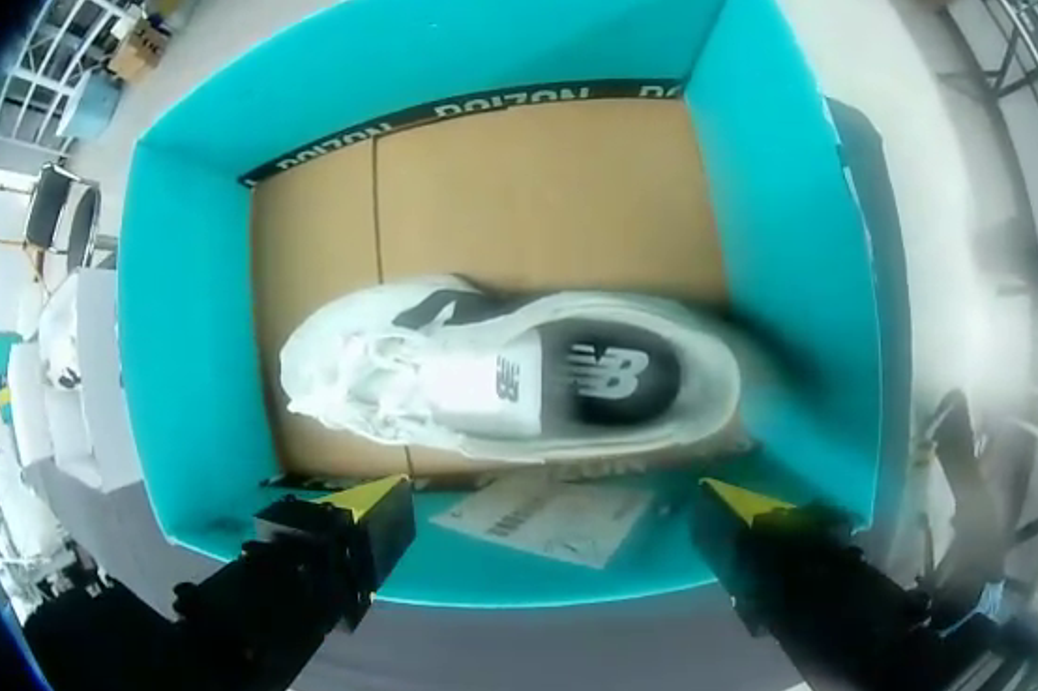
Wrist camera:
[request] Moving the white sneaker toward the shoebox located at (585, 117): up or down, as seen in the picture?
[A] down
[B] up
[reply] B
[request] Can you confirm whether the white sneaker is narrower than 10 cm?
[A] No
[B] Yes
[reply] B
